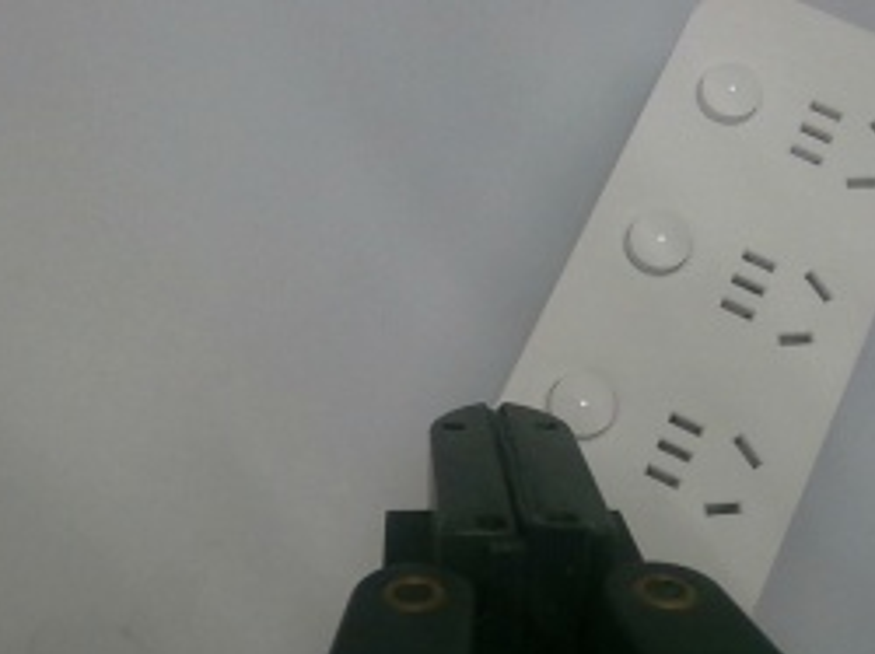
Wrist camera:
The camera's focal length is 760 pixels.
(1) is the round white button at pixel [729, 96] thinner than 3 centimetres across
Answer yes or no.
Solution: yes
